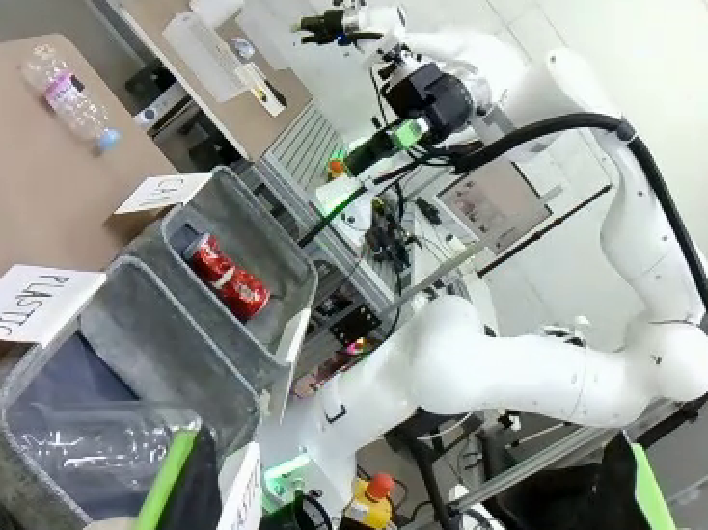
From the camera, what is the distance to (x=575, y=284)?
391.4 cm

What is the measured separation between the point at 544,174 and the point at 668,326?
9.136ft

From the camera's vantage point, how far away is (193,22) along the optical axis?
1949 mm

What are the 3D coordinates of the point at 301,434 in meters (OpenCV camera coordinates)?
(-0.077, 0.249, 1.005)

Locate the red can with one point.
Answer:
[222, 276]

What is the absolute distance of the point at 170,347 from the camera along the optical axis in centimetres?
70.7

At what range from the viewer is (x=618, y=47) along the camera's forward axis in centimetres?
342.7

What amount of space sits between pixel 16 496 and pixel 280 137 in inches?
74.37

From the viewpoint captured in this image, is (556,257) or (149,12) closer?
(149,12)

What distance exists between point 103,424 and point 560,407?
0.616 m

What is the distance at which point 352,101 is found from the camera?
3.488 metres

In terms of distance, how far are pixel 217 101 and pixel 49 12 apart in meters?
1.624

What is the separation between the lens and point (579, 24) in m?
3.399

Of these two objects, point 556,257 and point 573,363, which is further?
point 556,257

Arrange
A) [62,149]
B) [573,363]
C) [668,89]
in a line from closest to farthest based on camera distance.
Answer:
[62,149], [573,363], [668,89]

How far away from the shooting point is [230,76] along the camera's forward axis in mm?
2051

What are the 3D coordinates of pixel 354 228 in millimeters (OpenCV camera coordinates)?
(0, -115, 2199)

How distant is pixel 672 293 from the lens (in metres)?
0.896
